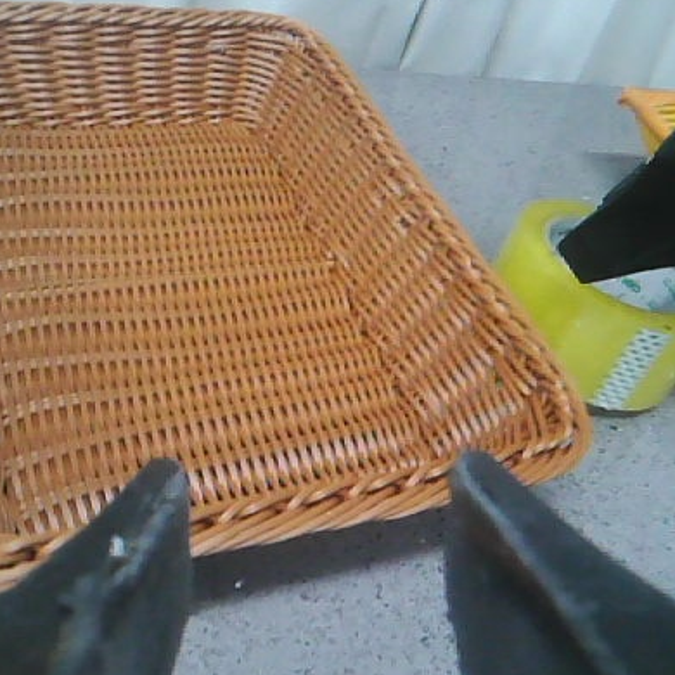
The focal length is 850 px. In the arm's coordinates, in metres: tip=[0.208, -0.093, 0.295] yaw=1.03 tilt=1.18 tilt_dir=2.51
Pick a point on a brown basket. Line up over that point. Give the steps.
Brown basket: pixel (161, 239)
Going straight down, the gripper lands: below the image
Error right in the image: about -0.034 m
Error up in the image: about 0.266 m
Image right, in the arm's axes = (cos(yaw), sin(yaw)) = (cos(1.03), sin(1.03)) = (0.515, 0.857)
Image up, in the arm's axes = (-sin(yaw), cos(yaw)) = (-0.857, 0.515)
Move = error right * image right + error up * image up = -0.034 * (0.515, 0.857) + 0.266 * (-0.857, 0.515) = (-0.245, 0.108) m
Goal = tip + move = (0.208, -0.093) + (-0.245, 0.108) = (-0.037, 0.015) m
Distance to move = sqrt((-0.245)^2 + 0.108^2) = 0.268 m
Lined up before moving (within 0.02 m)? 0.268 >= 0.02, so no
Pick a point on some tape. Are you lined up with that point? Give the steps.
Tape: pixel (625, 334)
Going straight down, the gripper lands: below the image
Error right in the image: about 0.170 m
Error up in the image: about 0.204 m
Image right, in the arm's axes = (cos(yaw), sin(yaw)) = (cos(1.03), sin(1.03)) = (0.515, 0.857)
Image up, in the arm's axes = (-sin(yaw), cos(yaw)) = (-0.857, 0.515)
Move = error right * image right + error up * image up = 0.170 * (0.515, 0.857) + 0.204 * (-0.857, 0.515) = (-0.087, 0.251) m
Goal = tip + move = (0.208, -0.093) + (-0.087, 0.251) = (0.121, 0.158) m
Distance to move = sqrt((-0.087)^2 + 0.251^2) = 0.266 m
Lined up (within 0.02 m)? 0.266 >= 0.02, so no
